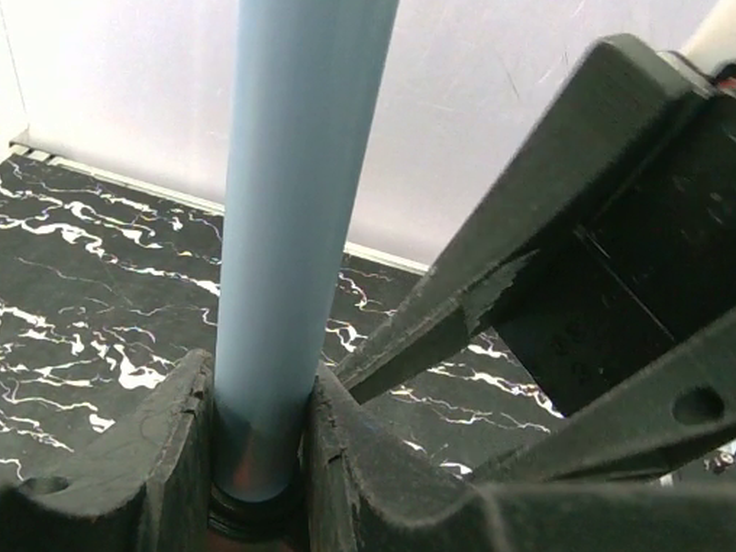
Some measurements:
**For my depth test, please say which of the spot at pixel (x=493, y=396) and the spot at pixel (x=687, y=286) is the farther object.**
That would be the spot at pixel (x=493, y=396).

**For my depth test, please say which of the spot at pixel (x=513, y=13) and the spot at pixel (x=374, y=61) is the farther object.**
That would be the spot at pixel (x=513, y=13).

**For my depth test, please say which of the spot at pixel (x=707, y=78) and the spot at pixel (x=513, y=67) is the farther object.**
That would be the spot at pixel (x=513, y=67).

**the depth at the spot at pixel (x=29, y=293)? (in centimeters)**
That's 52.7 cm.

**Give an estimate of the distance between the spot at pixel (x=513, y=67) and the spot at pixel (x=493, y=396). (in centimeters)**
Roughly 28.4 cm.

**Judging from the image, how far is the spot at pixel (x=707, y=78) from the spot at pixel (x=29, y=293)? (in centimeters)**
Roughly 53.7 cm in a straight line.

